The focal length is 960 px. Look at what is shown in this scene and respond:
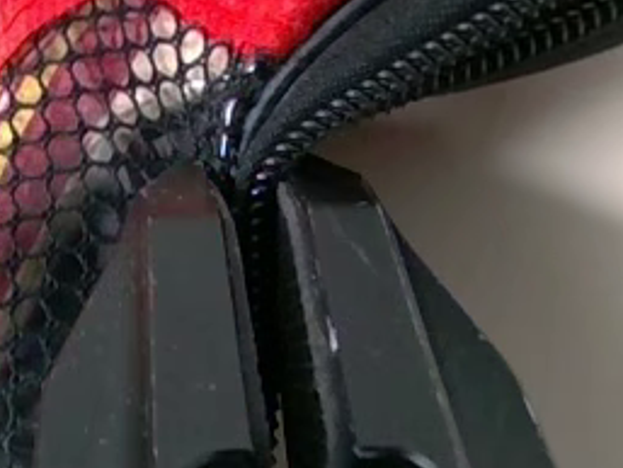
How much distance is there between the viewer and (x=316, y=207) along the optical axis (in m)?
0.08

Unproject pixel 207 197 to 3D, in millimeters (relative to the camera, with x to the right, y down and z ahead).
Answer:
(-9, -3, 81)

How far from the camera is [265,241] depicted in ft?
0.29

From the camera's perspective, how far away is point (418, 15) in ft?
0.27

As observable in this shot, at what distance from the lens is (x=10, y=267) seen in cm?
9.7

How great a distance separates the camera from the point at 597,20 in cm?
8.5

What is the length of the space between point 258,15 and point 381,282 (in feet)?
0.11

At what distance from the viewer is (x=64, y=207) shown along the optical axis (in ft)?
0.32

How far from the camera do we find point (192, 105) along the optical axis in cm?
9.7

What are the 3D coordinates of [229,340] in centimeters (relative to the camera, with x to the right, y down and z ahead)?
(-0.6, 0.7, 6.9)

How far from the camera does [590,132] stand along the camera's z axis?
0.10 metres

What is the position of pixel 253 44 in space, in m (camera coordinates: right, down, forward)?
(-0.006, -0.019, 0.094)

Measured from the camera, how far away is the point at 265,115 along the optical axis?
0.09m
